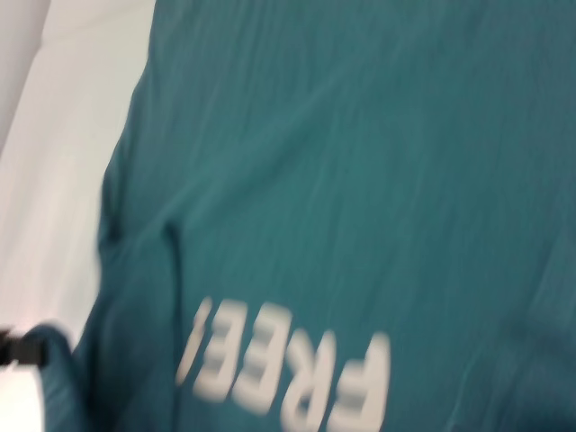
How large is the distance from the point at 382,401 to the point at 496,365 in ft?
0.211

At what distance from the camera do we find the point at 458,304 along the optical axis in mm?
275

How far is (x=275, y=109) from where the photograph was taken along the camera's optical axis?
1.355 ft

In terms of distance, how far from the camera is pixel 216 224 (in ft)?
1.400

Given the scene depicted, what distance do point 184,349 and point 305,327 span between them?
119 mm

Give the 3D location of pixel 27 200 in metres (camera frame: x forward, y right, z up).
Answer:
(0.709, -0.342, 0.024)

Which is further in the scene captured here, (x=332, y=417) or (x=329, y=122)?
(x=329, y=122)

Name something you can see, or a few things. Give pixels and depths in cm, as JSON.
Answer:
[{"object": "shirt", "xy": [378, 162], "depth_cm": 33.4}]

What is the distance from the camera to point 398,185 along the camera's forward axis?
0.319 metres

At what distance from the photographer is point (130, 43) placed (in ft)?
2.041

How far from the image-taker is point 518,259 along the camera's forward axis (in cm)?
26.1

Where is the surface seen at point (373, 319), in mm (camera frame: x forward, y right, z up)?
(306, 45, -57)

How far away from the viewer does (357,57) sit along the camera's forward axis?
368 mm

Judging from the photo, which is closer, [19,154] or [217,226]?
[217,226]

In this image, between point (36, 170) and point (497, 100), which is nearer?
point (497, 100)

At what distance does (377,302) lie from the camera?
12.09 inches

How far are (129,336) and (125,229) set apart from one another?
0.336 ft

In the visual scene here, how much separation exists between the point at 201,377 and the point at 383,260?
0.545 feet
